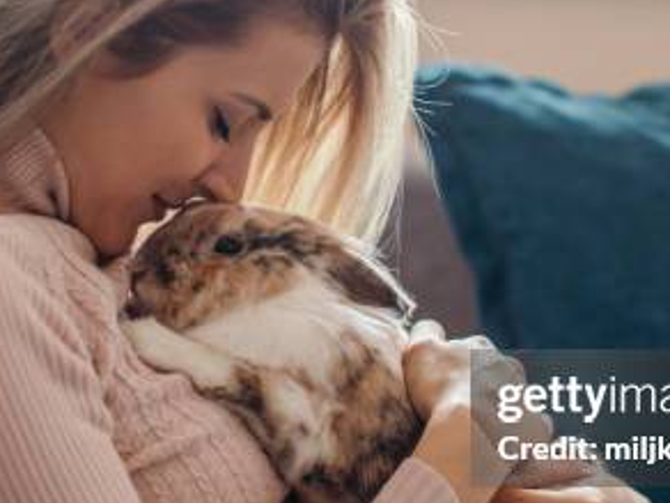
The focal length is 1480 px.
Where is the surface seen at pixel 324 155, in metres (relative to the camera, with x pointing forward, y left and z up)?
(1.19, 0.01, 0.08)

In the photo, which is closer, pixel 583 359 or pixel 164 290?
pixel 164 290

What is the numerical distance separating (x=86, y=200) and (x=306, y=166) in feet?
0.87

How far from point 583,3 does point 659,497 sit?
41.7 inches

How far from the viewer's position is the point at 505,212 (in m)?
1.44

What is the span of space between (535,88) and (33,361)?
0.86 metres

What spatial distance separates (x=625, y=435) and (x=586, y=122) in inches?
16.9

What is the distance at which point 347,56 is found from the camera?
1.12m

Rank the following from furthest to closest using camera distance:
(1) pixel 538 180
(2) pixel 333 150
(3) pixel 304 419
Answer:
(1) pixel 538 180 > (2) pixel 333 150 > (3) pixel 304 419

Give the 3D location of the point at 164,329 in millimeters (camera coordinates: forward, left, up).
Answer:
(950, 110, -50)

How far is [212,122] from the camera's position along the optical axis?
3.24 ft

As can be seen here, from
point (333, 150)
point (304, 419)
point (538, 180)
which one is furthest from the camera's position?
point (538, 180)

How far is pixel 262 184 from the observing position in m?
1.20

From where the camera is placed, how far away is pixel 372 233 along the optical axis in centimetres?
122

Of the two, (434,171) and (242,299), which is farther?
(434,171)

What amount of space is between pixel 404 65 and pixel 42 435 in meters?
0.49

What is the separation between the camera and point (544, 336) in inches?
55.4

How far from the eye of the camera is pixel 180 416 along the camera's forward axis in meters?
0.89

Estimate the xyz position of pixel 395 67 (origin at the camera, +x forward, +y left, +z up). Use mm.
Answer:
(1118, -46, 139)

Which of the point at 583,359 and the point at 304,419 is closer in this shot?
the point at 304,419

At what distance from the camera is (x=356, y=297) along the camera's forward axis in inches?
38.8

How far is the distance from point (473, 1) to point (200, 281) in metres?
1.36

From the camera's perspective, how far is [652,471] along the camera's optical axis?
47.8 inches
